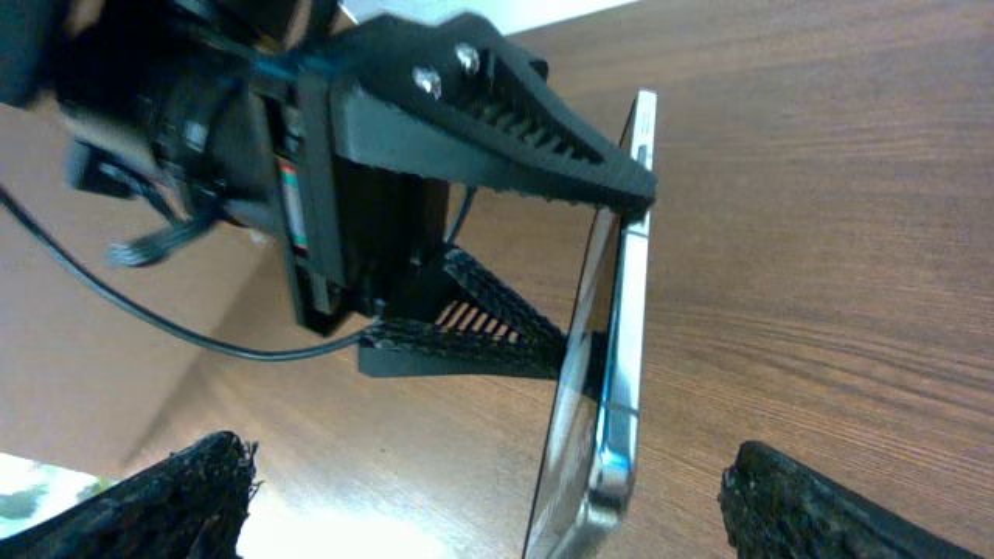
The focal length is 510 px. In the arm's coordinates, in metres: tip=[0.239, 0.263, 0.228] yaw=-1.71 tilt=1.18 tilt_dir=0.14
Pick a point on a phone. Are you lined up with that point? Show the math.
Phone: at (584, 486)
Going straight down, the gripper lands: below the image
Offset right in the image ≈ 0.019 m
Offset up in the image ≈ -0.006 m, after correcting for the viewing angle (in raw pixels, the point is above the landing spot)
Image right, in the arm's axes = (cos(yaw), sin(yaw)) = (cos(-1.71), sin(-1.71)) = (-0.139, -0.990)
Image up, in the arm's axes = (-sin(yaw), cos(yaw)) = (0.990, -0.139)
Move = offset right * image right + offset up * image up = 0.019 * (-0.139, -0.990) + (-0.006) * (0.990, -0.139) = (-0.009, -0.018) m
Target = tip + move = (0.239, 0.263) + (-0.009, -0.018) = (0.230, 0.245) m
Length of the move = sqrt((-0.009)^2 + (-0.018)^2) = 0.02012 m
Lined up (within 0.02 m)? 0.02012 >= 0.02, so no
